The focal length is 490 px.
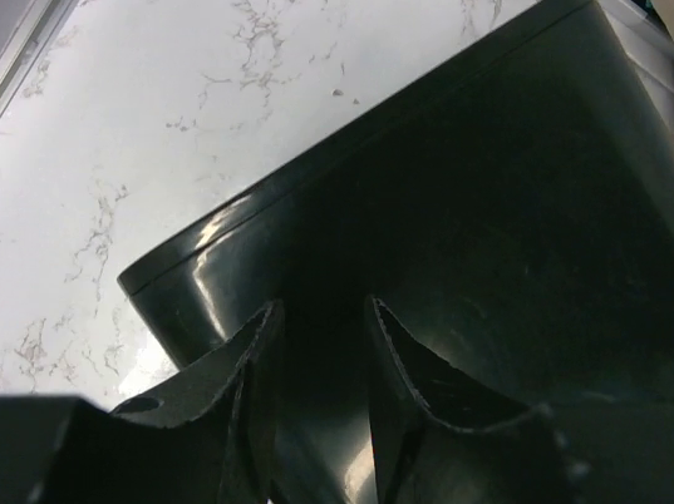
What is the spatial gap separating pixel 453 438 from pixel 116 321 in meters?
0.331

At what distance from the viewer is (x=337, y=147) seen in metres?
0.153

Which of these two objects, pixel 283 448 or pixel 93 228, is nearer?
pixel 283 448

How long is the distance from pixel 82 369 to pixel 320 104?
244 mm

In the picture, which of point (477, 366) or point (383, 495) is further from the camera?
point (477, 366)

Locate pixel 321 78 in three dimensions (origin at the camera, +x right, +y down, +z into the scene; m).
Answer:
(-0.010, -0.117, 0.329)

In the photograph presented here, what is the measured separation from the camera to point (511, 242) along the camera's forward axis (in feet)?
0.520

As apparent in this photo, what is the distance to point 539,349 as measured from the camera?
16.1cm

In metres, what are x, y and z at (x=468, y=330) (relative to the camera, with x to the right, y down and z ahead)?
(0.042, 0.025, 0.160)

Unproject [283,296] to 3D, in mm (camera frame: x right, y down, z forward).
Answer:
(-17, 14, 155)

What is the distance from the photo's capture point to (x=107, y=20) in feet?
1.036

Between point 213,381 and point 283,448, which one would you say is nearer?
point 213,381

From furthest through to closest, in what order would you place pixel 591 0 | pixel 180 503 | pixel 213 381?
pixel 591 0 > pixel 213 381 > pixel 180 503

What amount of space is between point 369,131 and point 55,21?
0.905 feet

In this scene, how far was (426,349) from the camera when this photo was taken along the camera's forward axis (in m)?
0.105

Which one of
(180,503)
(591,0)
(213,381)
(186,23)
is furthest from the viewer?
(186,23)

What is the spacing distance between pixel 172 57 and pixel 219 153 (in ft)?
0.229

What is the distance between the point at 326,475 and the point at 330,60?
0.262m

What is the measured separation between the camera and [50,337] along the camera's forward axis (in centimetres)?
33.1

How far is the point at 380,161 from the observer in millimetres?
154

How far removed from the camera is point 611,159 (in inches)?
6.22

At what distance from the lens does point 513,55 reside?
0.504 ft

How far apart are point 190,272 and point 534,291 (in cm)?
11.0
